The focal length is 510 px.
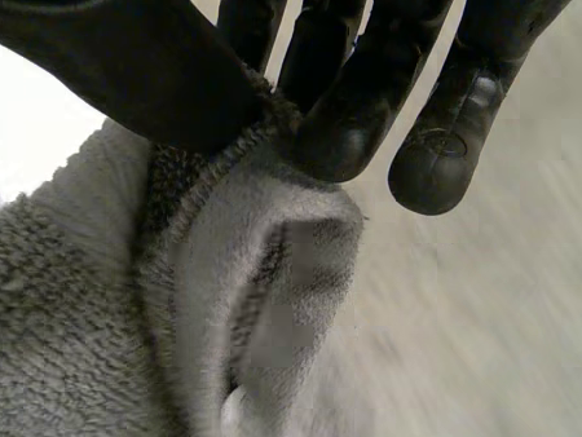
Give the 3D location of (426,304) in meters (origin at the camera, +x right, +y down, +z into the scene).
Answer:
(0.154, 0.099, 0.592)

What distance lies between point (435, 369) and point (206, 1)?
0.608m

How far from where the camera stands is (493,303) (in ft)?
1.848

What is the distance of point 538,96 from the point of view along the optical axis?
566 mm

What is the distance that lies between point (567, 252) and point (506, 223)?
0.215ft

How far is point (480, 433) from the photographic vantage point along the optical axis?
554 millimetres

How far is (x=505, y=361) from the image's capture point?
1.813 ft

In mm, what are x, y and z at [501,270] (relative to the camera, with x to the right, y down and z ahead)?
(228, 57, 563)

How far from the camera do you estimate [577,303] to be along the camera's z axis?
1.741 ft

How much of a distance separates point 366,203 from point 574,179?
0.735 feet

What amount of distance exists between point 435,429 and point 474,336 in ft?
0.372

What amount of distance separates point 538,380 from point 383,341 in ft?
0.541

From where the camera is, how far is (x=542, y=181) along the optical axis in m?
0.556

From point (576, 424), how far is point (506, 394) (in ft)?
0.220

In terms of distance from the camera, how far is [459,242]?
58.4cm

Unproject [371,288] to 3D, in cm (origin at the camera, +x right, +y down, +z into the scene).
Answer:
(9.7, 8.5, 61.9)

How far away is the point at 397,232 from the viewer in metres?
0.614

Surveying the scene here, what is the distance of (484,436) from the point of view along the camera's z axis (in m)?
0.553
